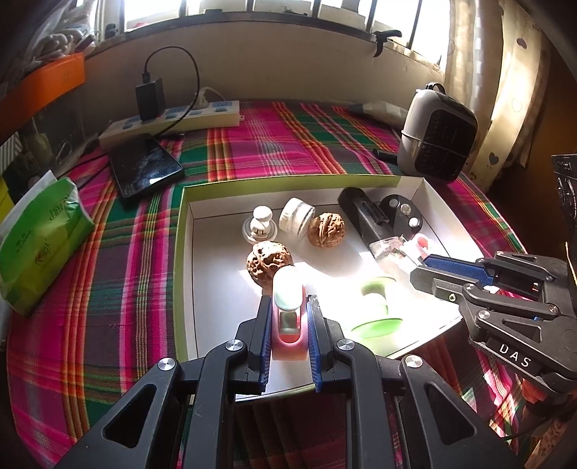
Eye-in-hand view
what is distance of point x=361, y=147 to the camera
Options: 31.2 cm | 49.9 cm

31.2 cm

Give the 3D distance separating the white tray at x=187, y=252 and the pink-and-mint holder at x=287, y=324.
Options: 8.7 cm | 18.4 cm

8.7 cm

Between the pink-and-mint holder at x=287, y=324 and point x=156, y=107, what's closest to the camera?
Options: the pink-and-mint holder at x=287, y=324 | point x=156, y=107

the pink-and-mint holder at x=287, y=324

